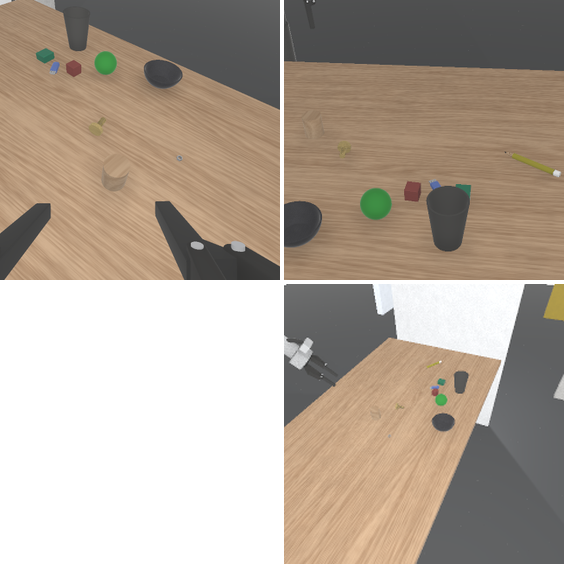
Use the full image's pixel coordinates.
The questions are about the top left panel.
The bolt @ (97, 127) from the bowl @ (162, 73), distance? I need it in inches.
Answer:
10.7
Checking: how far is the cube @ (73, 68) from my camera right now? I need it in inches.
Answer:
19.4
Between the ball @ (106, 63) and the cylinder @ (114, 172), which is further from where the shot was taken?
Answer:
ball
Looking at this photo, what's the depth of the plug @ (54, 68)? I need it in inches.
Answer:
19.8
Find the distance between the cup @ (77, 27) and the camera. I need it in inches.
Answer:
20.5
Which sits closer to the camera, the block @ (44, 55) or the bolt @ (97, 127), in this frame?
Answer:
bolt
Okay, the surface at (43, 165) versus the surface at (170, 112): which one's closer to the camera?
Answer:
surface at (43, 165)
